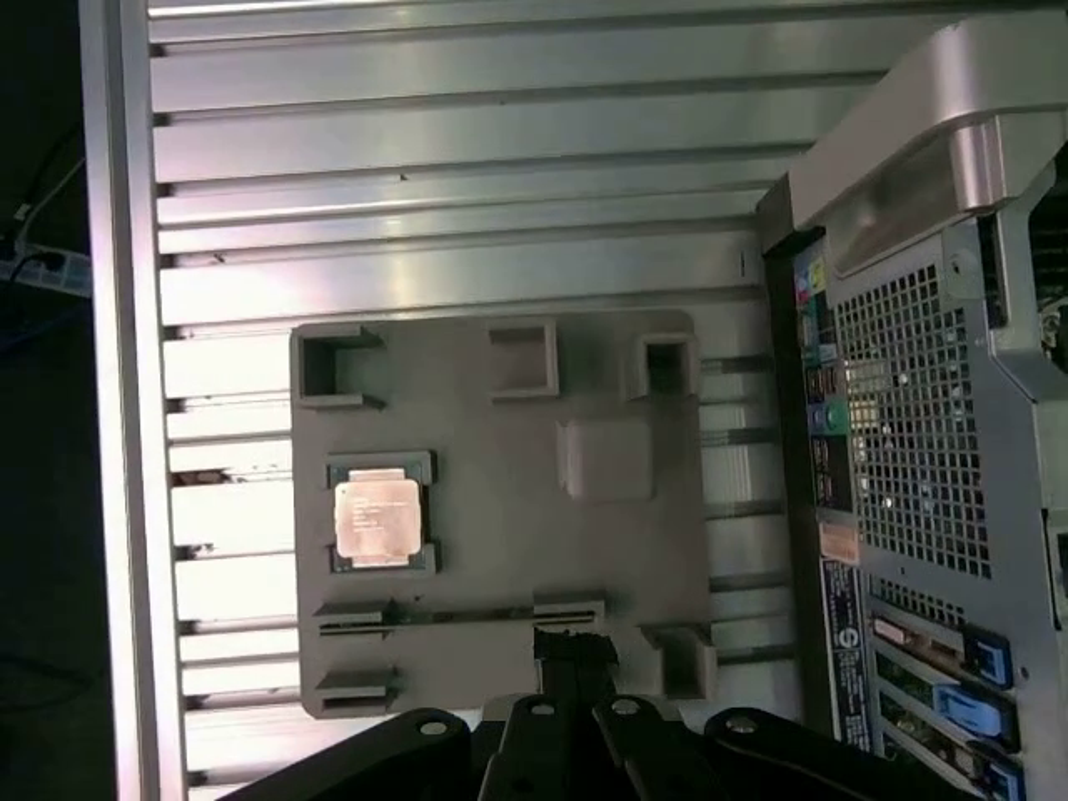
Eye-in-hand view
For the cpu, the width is 0.044 meters.
